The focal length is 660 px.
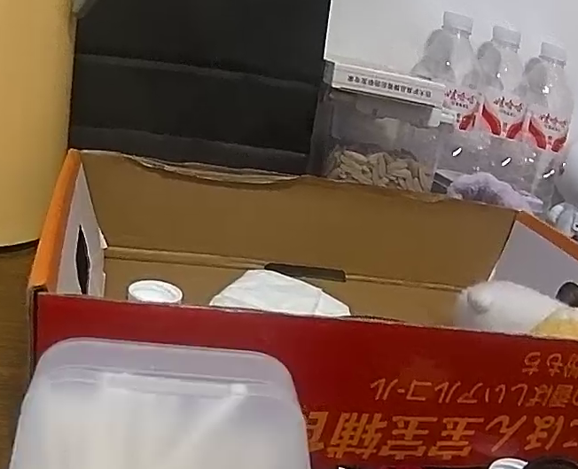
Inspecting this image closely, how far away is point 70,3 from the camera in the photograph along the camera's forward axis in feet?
1.34

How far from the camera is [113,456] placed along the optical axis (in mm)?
103

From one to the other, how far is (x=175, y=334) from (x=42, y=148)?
267mm

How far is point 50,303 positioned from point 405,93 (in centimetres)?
41.3

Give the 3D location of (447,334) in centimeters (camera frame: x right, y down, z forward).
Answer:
(5.7, 3.4, 23.1)

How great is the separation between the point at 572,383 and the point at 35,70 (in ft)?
1.17

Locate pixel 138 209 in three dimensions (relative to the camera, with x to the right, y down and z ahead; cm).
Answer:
(-9.7, -1.7, 42.4)

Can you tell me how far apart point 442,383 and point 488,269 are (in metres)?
0.28

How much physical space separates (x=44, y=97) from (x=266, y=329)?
10.99 inches

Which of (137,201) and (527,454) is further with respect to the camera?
(137,201)

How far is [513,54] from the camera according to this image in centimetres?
69.1

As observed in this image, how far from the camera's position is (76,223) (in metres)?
0.31

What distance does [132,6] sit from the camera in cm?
53.3

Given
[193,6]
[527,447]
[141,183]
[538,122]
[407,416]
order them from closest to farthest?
1. [407,416]
2. [527,447]
3. [141,183]
4. [193,6]
5. [538,122]

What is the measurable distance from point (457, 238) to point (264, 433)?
39.8 cm

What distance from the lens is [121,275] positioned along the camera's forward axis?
1.316ft

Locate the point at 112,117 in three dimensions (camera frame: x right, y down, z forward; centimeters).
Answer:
(-14.8, -10.3, 54.9)

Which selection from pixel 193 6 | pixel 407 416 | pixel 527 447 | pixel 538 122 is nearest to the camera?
pixel 407 416

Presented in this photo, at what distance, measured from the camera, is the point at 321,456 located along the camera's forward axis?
0.784 feet

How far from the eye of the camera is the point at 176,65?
55.0 centimetres

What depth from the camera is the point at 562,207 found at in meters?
0.76

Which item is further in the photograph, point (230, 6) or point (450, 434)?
point (230, 6)

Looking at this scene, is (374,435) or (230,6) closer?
(374,435)
